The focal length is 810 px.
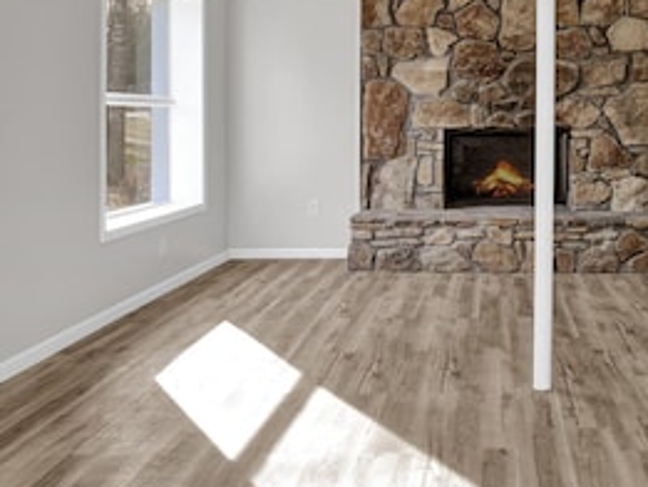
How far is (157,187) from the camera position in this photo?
21.1 ft

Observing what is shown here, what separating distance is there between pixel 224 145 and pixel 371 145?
1.21m

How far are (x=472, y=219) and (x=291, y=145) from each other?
5.64 ft

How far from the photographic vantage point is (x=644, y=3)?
6.12 meters

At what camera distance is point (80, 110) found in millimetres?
4686

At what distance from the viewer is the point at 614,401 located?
3356 millimetres

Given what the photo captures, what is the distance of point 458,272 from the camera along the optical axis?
6.22 m

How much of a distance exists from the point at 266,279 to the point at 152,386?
2320 millimetres

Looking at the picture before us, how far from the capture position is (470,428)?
10.5 ft

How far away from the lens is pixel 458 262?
6227 millimetres

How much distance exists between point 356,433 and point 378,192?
12.3 ft

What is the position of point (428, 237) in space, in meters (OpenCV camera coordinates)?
(0.81, -0.05, 6.24)

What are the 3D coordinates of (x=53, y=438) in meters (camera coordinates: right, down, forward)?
(-0.96, 0.70, 3.40)

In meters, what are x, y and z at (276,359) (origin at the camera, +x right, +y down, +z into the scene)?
(-0.20, 0.56, 4.25)

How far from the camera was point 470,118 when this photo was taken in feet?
21.5

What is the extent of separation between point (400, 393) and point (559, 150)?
363 centimetres

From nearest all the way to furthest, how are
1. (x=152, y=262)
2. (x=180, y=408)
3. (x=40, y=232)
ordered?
(x=180, y=408)
(x=40, y=232)
(x=152, y=262)

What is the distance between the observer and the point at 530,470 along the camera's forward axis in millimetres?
2776

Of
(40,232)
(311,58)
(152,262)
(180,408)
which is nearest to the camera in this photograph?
(180,408)

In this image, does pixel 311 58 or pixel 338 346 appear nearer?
pixel 338 346

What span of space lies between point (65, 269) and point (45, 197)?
17.3 inches

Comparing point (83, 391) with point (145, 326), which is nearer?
point (83, 391)

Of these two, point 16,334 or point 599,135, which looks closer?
point 16,334
